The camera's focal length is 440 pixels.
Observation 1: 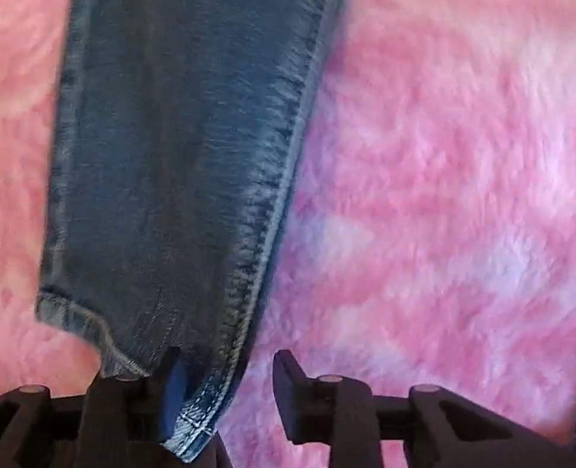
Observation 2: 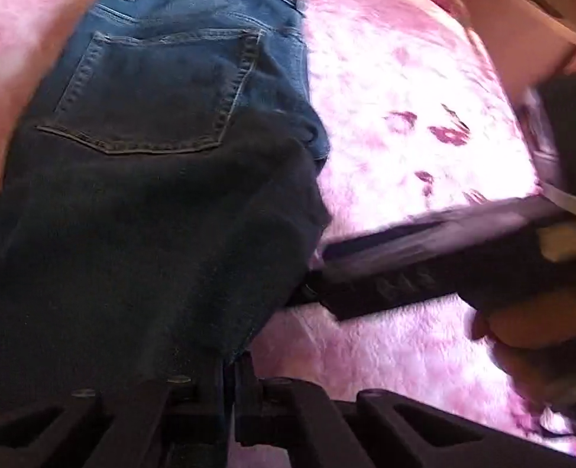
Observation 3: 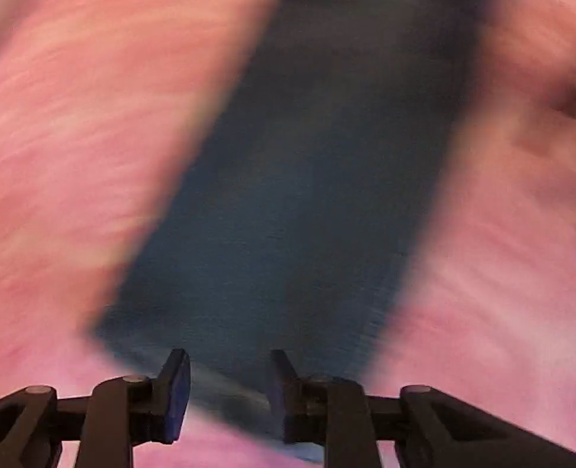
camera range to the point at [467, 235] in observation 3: 7.5 inches.
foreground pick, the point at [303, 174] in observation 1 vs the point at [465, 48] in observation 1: The point at [465, 48] in observation 1.
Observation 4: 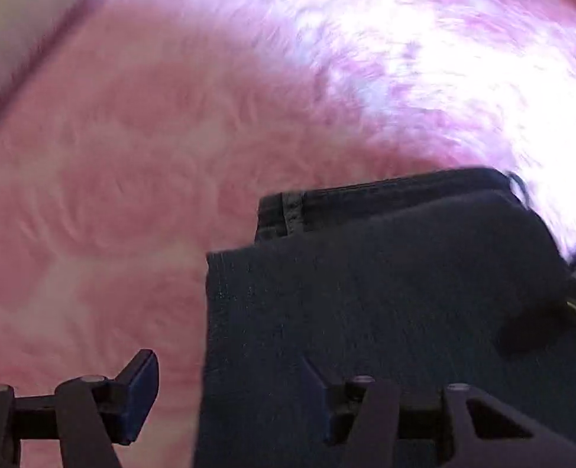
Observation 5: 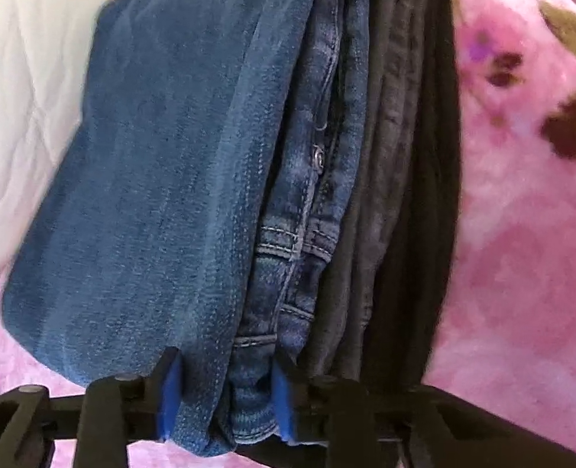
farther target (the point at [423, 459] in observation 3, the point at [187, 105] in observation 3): The point at [187, 105] in observation 3.
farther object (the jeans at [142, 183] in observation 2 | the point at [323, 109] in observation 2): The point at [323, 109] in observation 2.
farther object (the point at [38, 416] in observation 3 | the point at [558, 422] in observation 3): The point at [558, 422] in observation 3.
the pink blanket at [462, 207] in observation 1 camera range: 6.0 inches.
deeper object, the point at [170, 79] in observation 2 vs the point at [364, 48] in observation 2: The point at [364, 48] in observation 2.
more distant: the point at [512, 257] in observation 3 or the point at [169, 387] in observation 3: The point at [512, 257] in observation 3.
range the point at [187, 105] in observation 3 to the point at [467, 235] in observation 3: 6.0 inches.
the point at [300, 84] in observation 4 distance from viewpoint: 16.3 inches.
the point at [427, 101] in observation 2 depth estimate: 16.9 inches.
